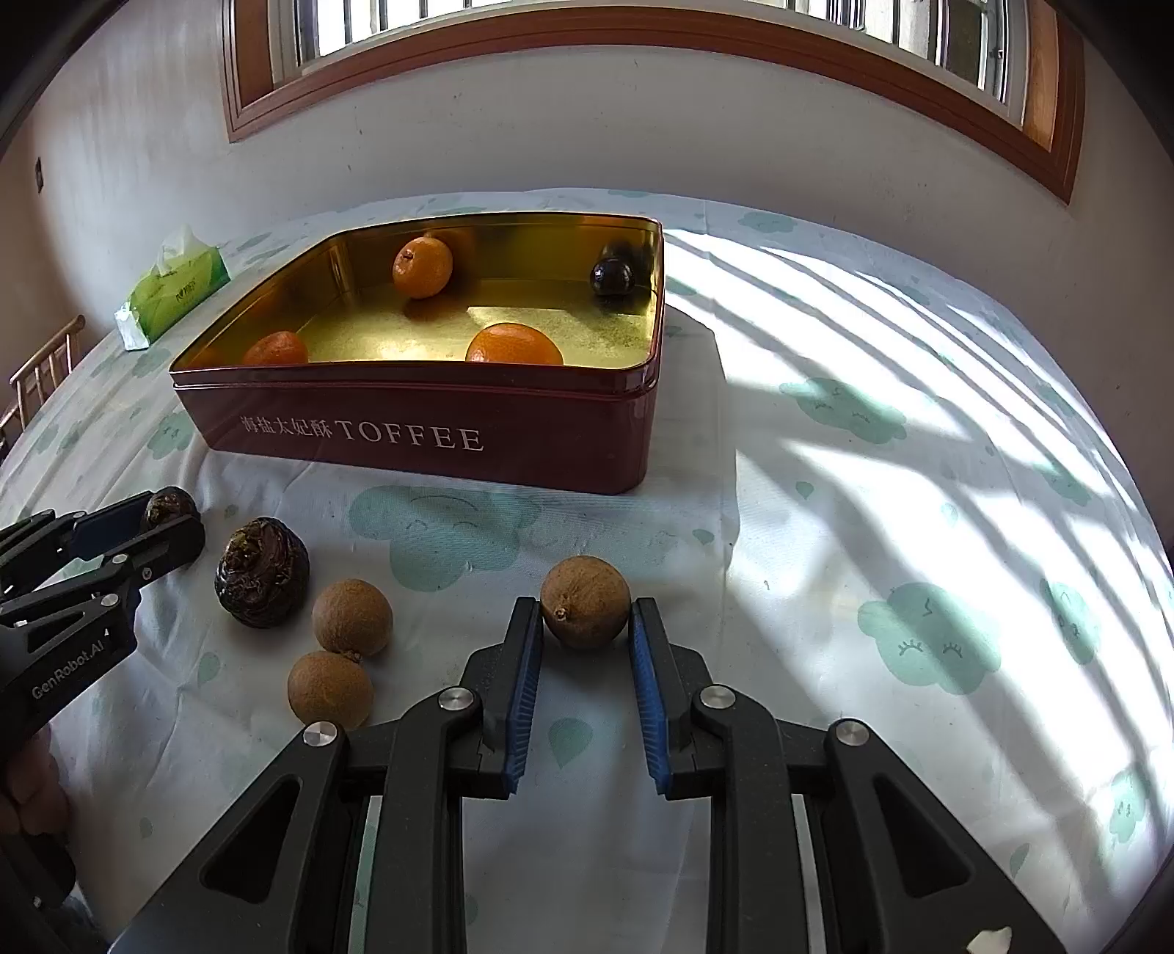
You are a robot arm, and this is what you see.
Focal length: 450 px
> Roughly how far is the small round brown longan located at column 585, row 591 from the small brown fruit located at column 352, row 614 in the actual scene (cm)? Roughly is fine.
My estimate is 6 centimetres.
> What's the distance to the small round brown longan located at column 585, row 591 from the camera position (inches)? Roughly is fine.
It's 4 inches away.
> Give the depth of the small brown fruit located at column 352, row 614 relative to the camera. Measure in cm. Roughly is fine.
11 centimetres or so.
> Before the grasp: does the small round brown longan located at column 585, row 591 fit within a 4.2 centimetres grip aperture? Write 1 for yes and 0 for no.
1
